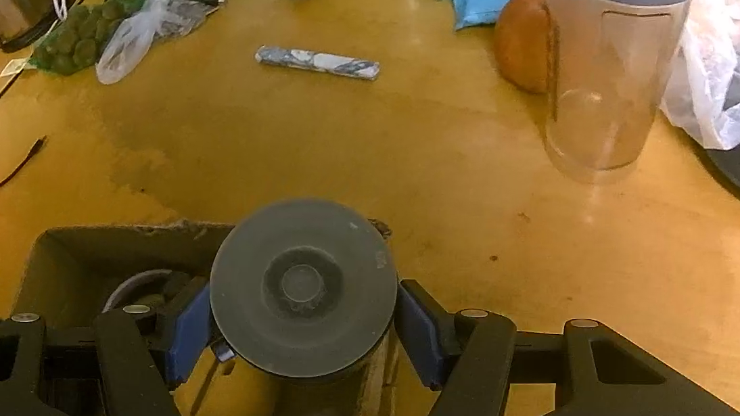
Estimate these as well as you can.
**Question:** the grey round disc how wide
Measure in centimetres.
**Answer:** 4.8

**Question:** The grey round disc is how far from the camera in centimetres?
**Answer:** 13.0

